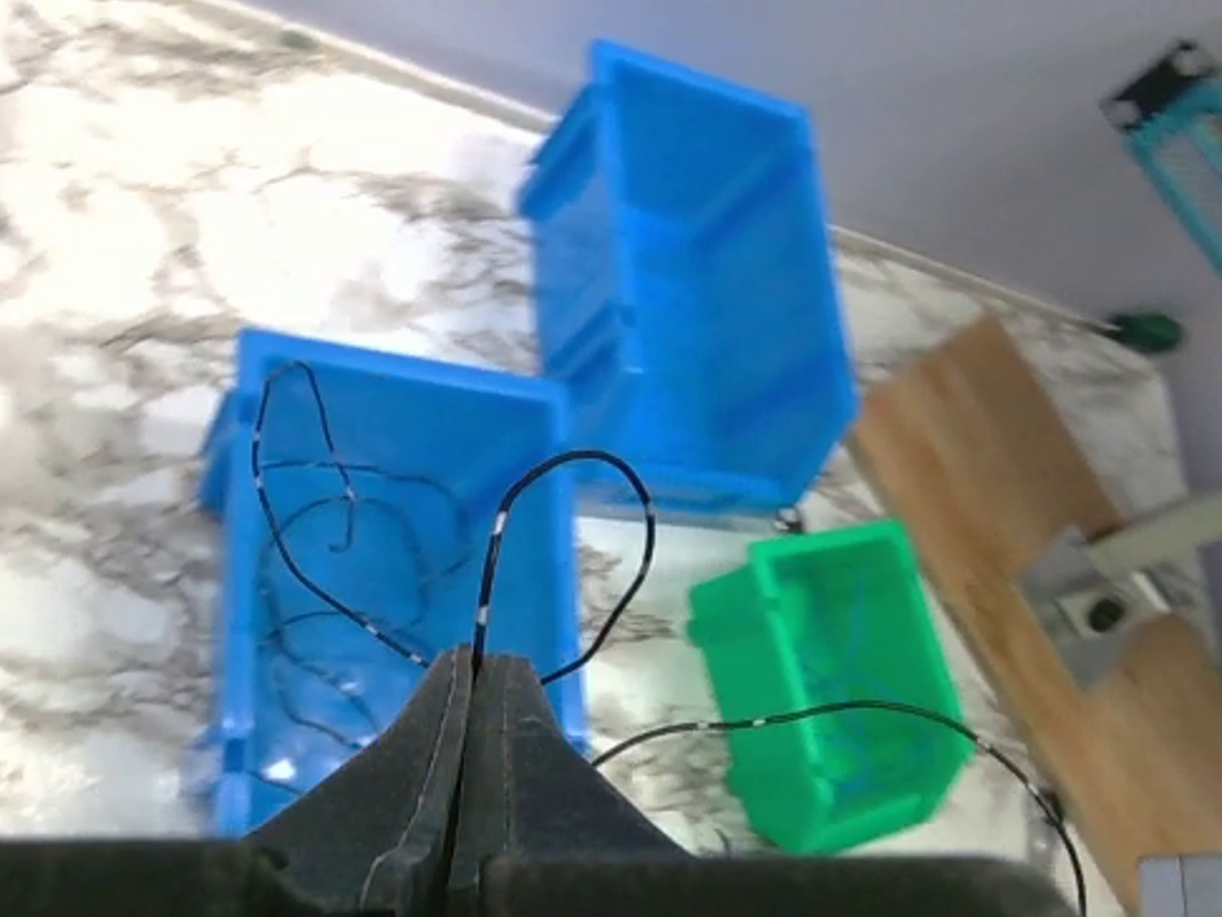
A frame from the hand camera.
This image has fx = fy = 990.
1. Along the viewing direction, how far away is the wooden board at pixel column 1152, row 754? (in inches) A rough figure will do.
29
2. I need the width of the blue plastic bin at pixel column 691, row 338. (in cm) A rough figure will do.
17
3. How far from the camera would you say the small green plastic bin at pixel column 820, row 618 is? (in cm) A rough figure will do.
63
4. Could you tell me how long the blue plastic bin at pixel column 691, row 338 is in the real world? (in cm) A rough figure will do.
26
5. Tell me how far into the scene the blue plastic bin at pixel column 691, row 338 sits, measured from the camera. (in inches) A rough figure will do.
26
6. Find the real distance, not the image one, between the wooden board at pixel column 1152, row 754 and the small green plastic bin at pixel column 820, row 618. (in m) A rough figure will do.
0.32
